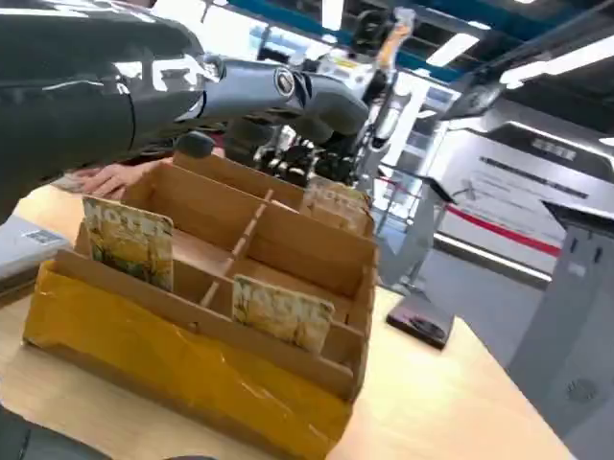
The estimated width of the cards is 2 in.
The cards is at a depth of 9 in.
